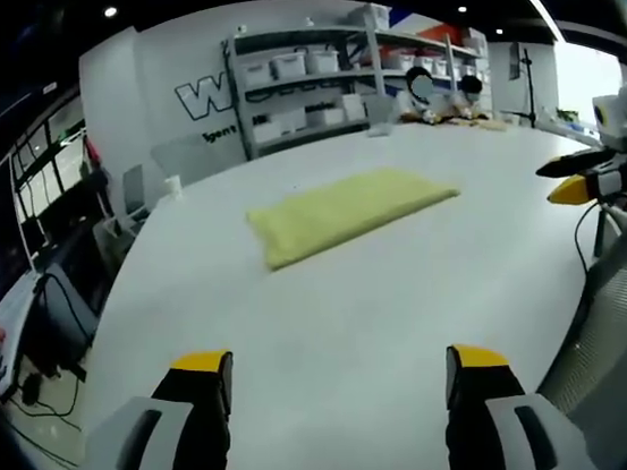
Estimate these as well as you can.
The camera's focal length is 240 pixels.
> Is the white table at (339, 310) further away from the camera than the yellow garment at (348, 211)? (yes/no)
no
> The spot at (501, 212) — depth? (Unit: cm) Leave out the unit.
31.0
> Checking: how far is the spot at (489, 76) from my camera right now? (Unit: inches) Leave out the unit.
117.8
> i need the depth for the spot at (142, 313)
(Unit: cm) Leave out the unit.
28.5
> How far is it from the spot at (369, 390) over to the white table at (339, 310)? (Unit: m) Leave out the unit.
0.090
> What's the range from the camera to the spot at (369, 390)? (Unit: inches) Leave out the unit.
6.0
